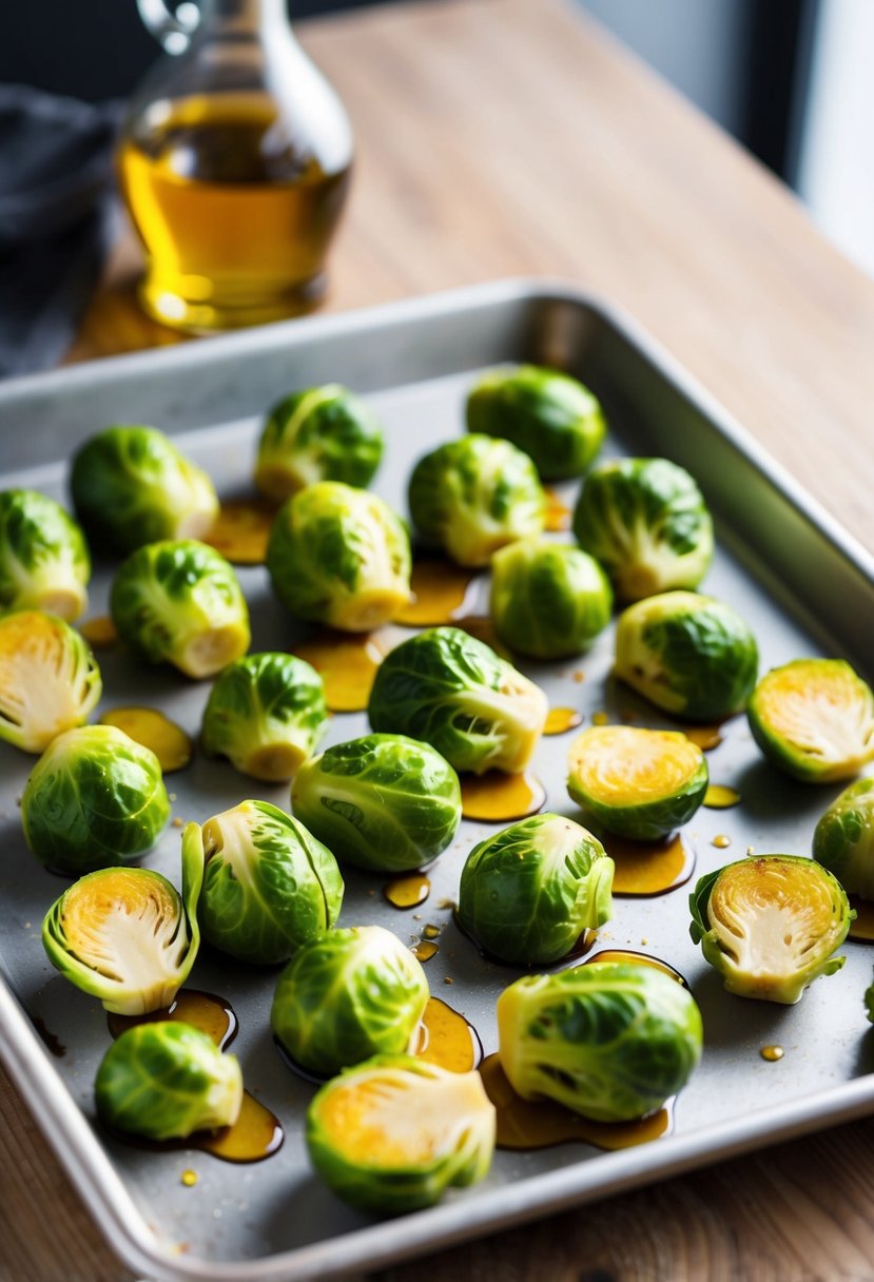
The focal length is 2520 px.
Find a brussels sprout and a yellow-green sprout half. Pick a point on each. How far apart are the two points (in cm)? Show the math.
Brussels sprout: pixel (600, 1038), depth ≈ 50.4 cm
Yellow-green sprout half: pixel (400, 1133), depth ≈ 49.2 cm
Difference in the image plane ≈ 4.3 cm
Depth difference = 50.4 - 49.2 = 1.2 cm
Distance = √(difference in the image plane² + depth difference²) = √(4.3² + 1.2²) = 4.5 cm
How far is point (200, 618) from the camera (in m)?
0.624
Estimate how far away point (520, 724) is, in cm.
59.8
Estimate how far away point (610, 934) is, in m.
0.562
